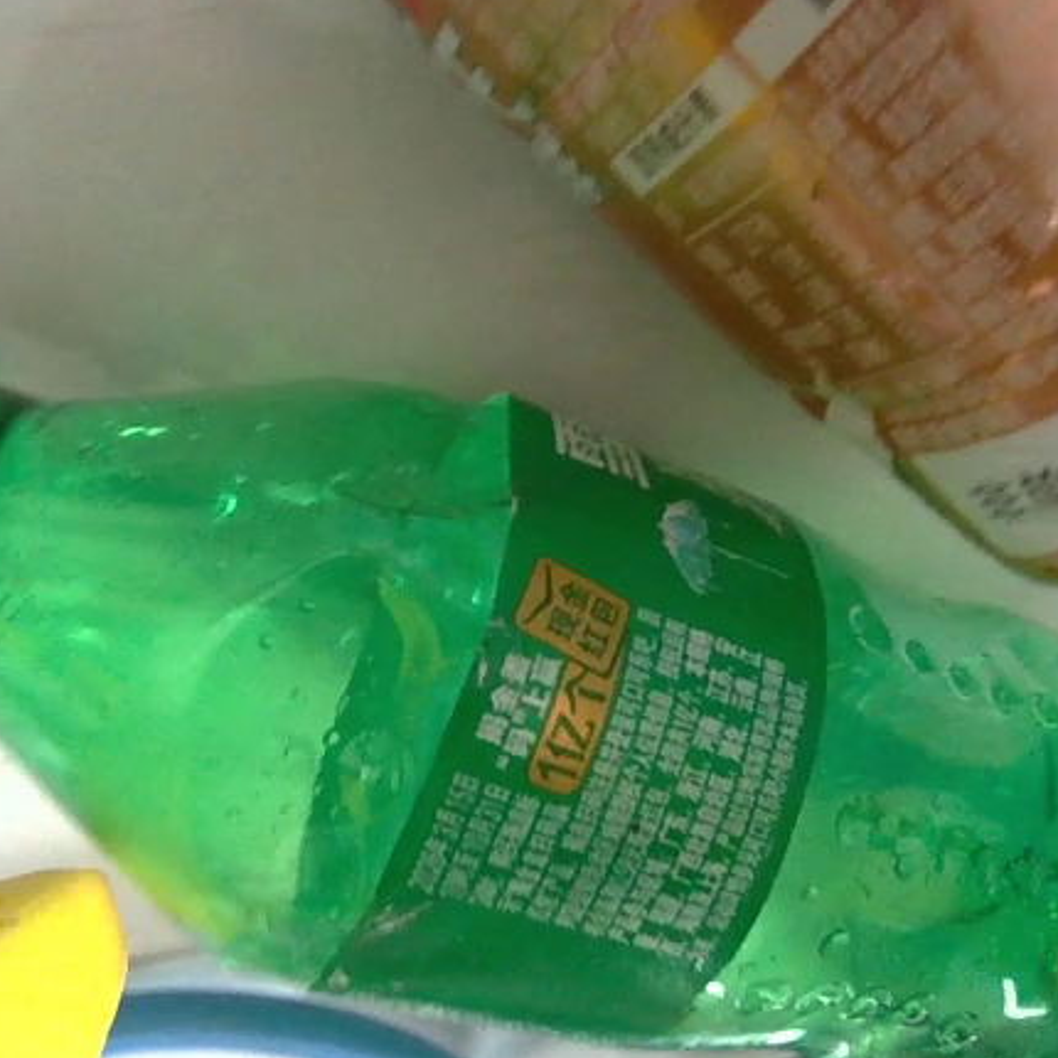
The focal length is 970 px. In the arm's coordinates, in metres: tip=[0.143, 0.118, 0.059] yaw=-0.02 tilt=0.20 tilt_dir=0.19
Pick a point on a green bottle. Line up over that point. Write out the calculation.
Green bottle: at (542, 776)
Spot straight below the gripper: (599, 923)
Gap right in the picture ≈ -0.008 m
Gap up in the picture ≈ 0.026 m
Picture right, in the arm's axes = (cos(yaw), sin(yaw)) = (cos(-0.02), sin(-0.02)) = (1.000, -0.020)
Picture up, in the arm's axes = (-sin(yaw), cos(yaw)) = (0.020, 1.000)
Move = gap right × picture right + gap up × picture up = -0.008 × (1.000, -0.020) + 0.026 × (0.020, 1.000) = (-0.007, 0.026) m
New position = tip + move = (0.143, 0.118) + (-0.007, 0.026) = (0.136, 0.144) m
Distance to move = √((-0.007)² + 0.026²) = 0.027 m
Lined up to begin with (within 0.02 m)? 0.027 ≥ 0.02, so no
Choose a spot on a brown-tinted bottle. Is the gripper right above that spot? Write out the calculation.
Brown-tinted bottle: at (1034, 234)
Spot straight below the gripper: (599, 923)
Gap right in the picture ≈ 0.024 m
Gap up in the picture ≈ 0.063 m
Picture right, in the arm's axes = (cos(yaw), sin(yaw)) = (cos(-0.02), sin(-0.02)) = (1.000, -0.020)
Picture up, in the arm's axes = (-sin(yaw), cos(yaw)) = (0.020, 1.000)
Move = gap right × picture right + gap up × picture up = 0.024 × (1.000, -0.020) + 0.063 × (0.020, 1.000) = (0.025, 0.063) m
New position = tip + move = (0.143, 0.118) + (0.025, 0.063) = (0.168, 0.181) m
Distance to move = √(0.025² + 0.063²) = 0.068 m
Lined up (within 0.02 m)? 0.068 ≥ 0.02, so no
